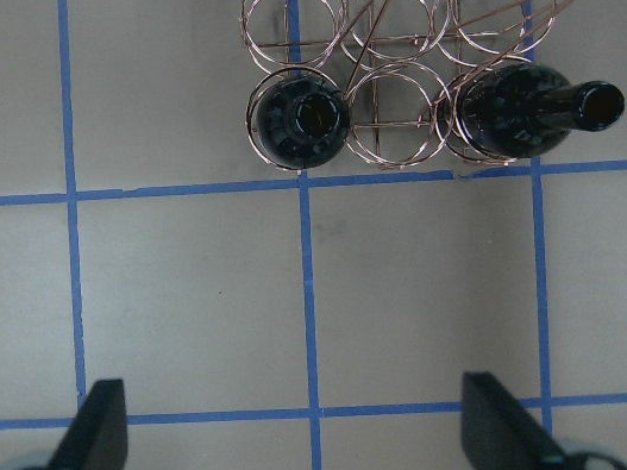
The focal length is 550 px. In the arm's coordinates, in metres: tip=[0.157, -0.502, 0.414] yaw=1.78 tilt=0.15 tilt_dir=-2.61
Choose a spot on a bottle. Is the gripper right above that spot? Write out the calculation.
Bottle: at (522, 107)
Where the gripper would land: (281, 259)
Error right in the picture ≈ 0.174 m
Error up in the picture ≈ 0.122 m
Picture right, in the arm's axes = (cos(yaw), sin(yaw)) = (cos(1.78), sin(1.78)) = (-0.208, 0.978)
Picture up, in the arm's axes = (-sin(yaw), cos(yaw)) = (-0.978, -0.208)
Move = error right * picture right + error up * picture up = 0.174 * (-0.208, 0.978) + 0.122 * (-0.978, -0.208) = (-0.156, 0.145) m
Target = tip + move = (0.157, -0.502) + (-0.156, 0.145) = (0.001, -0.357) m
Distance to move = sqrt((-0.156)^2 + 0.145^2) = 0.213 m
Lined up (within 0.02 m)? 0.213 >= 0.02, so no
